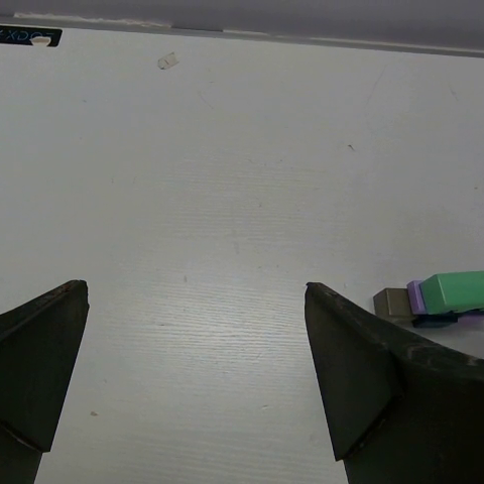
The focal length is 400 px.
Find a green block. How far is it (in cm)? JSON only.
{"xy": [479, 289], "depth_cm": 33.6}
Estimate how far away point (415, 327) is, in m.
0.39
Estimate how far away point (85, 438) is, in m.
0.35
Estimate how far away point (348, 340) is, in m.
0.10
